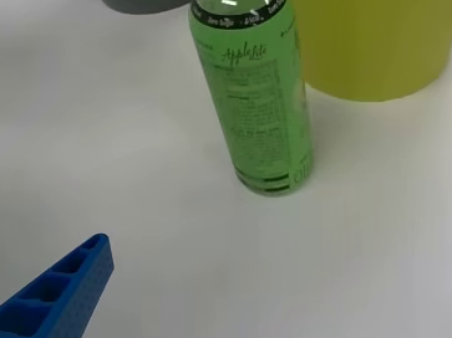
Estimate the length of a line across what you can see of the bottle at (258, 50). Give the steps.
True span ≈ 5.8 cm
Edge pixels: (203, 68), (296, 39)
Apparent span = √((296 − 203)² + (68 − 39)²) = 97 px
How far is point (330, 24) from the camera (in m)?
0.378
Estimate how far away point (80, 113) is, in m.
0.466
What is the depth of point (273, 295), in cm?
32.1
